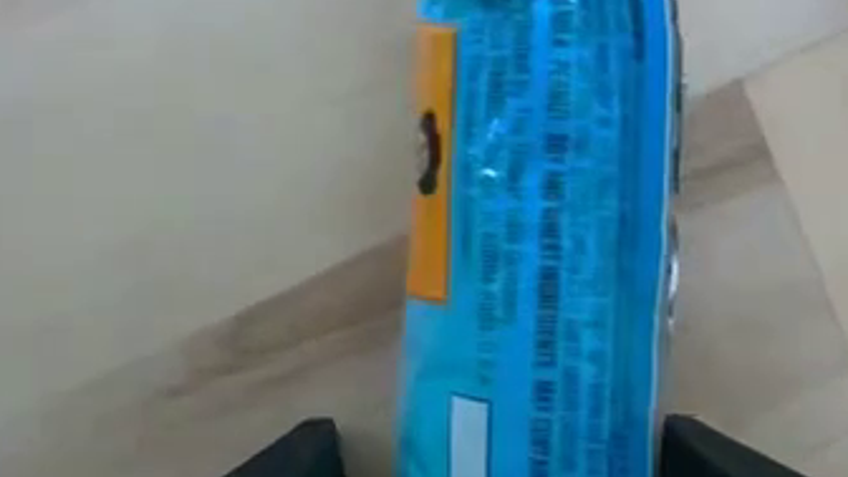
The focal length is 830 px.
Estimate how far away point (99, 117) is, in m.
0.104
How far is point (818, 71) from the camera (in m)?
0.108
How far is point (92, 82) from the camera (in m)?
0.104
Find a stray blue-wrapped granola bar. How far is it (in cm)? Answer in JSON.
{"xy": [546, 82], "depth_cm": 8.5}
